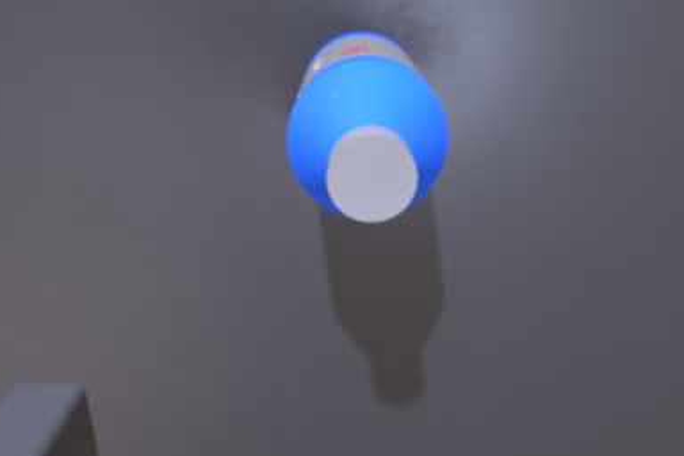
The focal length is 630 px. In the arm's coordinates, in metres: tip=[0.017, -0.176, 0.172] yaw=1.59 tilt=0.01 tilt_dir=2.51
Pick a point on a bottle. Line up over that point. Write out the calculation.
Bottle: pixel (366, 109)
Where the gripper would land: (385, 189)
Offset right in the image ≈ -0.007 m
Offset up in the image ≈ 0.021 m
Image right, in the arm's axes = (cos(yaw), sin(yaw)) = (cos(1.59), sin(1.59)) = (-0.019, 1.000)
Image up, in the arm's axes = (-sin(yaw), cos(yaw)) = (-1.000, -0.019)
Move = offset right × image right + offset up × image up = -0.007 × (-0.019, 1.000) + 0.021 × (-1.000, -0.019) = (-0.021, -0.007) m
Target = tip + move = (0.017, -0.176) + (-0.021, -0.007) = (-0.004, -0.183) m
Length of the move = √((-0.021)² + (-0.007)²) = 0.022 m
Already lined up (within 0.02 m)? 0.022 ≥ 0.02, so no
